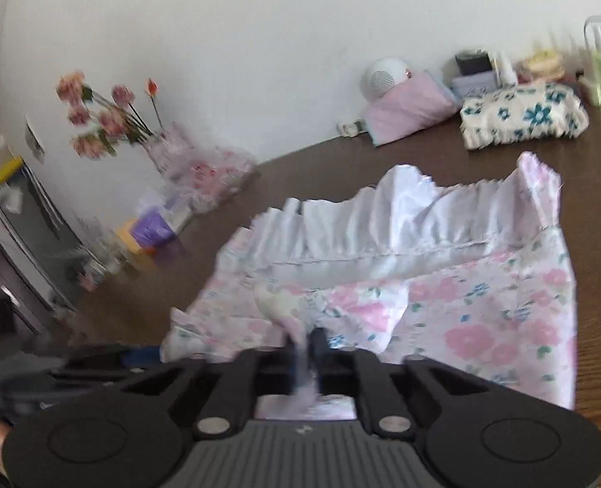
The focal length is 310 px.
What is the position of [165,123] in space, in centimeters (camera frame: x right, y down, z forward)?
(-43.8, -39.7, 88.9)

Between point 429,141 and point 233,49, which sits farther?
point 233,49

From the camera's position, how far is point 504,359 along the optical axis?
13.7 centimetres

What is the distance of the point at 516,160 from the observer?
28.5 centimetres

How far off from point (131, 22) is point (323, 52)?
2.177 feet

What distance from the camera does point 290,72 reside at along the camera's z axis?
0.681 metres

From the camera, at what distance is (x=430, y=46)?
18.52 inches

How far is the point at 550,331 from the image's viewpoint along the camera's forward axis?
0.122m

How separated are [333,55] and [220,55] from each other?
0.340 meters

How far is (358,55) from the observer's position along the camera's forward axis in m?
0.567

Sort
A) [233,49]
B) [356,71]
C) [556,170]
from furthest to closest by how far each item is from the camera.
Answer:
[233,49]
[356,71]
[556,170]

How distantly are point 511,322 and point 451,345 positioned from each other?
41 millimetres

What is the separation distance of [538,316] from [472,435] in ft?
0.442

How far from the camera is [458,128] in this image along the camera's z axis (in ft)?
1.496

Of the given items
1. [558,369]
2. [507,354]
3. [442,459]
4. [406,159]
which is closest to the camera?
[442,459]

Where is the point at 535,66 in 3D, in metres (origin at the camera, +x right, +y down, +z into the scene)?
(0.357, -0.281, 0.314)

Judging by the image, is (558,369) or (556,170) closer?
(558,369)

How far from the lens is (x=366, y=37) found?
526mm

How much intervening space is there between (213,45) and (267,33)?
0.622ft

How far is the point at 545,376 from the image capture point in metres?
0.109

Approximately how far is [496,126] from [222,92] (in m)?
0.757

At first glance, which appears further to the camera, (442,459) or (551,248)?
(551,248)

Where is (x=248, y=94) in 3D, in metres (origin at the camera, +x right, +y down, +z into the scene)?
(-0.146, -0.416, 0.785)
